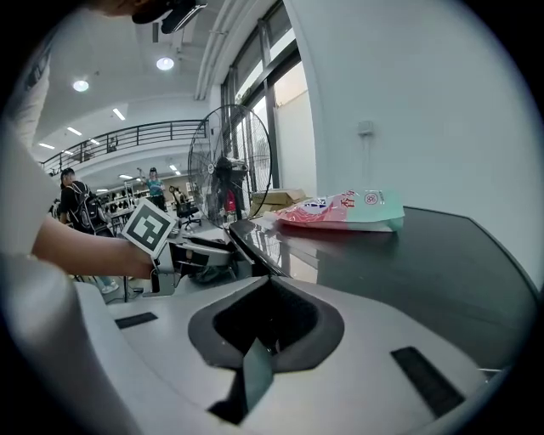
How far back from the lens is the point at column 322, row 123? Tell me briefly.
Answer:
It's roughly 0.759 metres from the lens.
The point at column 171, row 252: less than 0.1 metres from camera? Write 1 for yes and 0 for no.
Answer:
0
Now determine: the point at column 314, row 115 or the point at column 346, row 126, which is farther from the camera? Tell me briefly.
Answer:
The point at column 314, row 115 is the more distant one.
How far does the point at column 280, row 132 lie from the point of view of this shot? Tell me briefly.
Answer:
Roughly 1.643 metres from the viewpoint.
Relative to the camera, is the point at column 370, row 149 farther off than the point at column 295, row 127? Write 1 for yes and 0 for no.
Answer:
0
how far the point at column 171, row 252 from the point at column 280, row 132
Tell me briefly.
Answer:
1.944 metres
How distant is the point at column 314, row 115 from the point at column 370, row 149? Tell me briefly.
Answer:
Looks like 0.481 metres.
